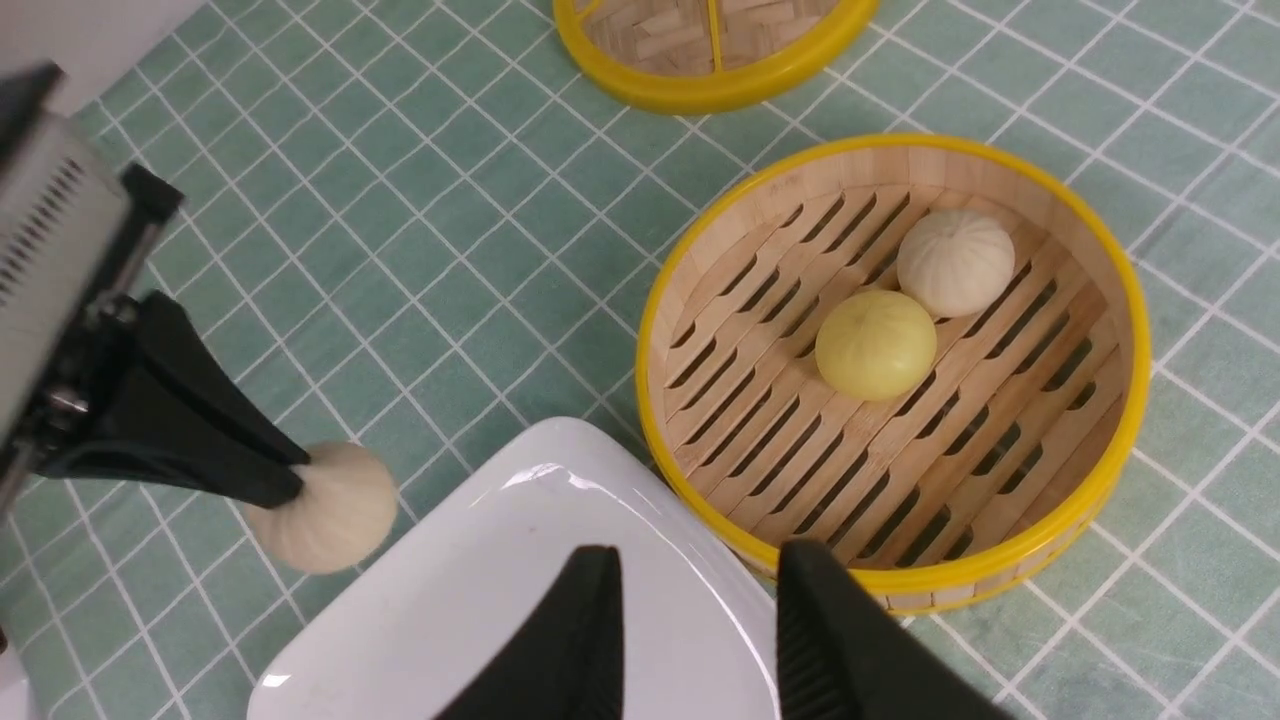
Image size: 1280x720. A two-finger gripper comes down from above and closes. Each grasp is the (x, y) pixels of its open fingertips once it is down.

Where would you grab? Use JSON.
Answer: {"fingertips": [[832, 290], [931, 427]]}

